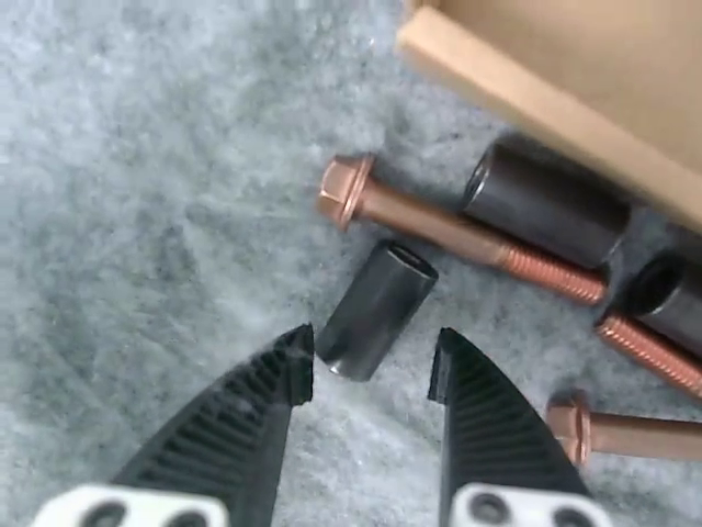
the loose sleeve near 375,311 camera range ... 12 centimeters
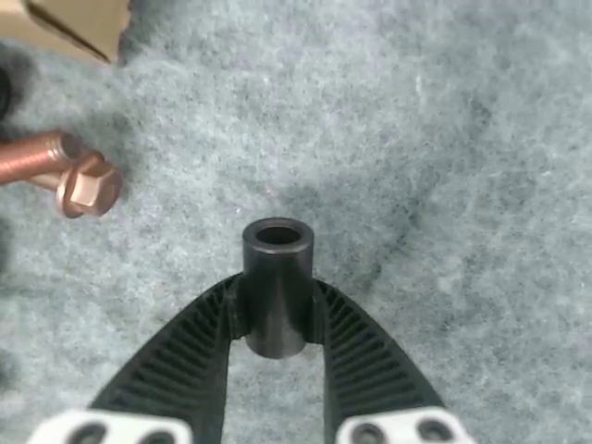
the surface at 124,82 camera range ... 13 centimeters
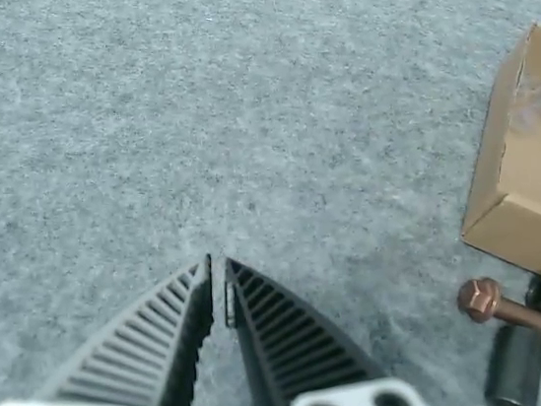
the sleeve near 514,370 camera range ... 17 centimeters
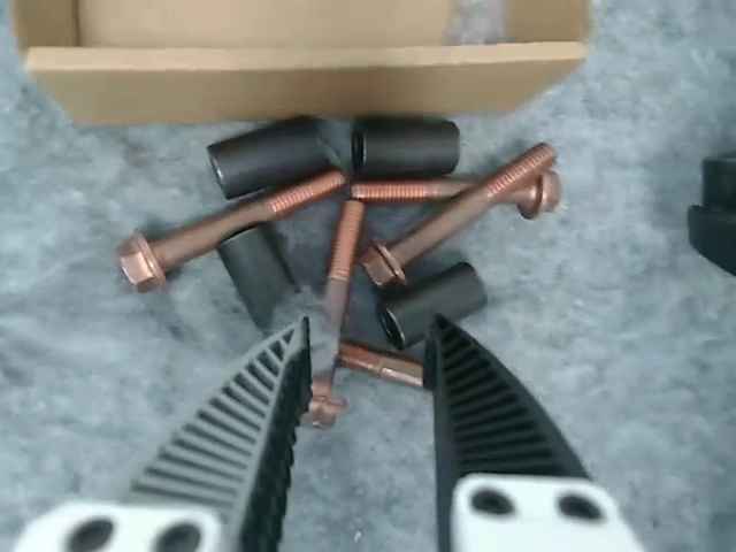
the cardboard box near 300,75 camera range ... 15 centimeters
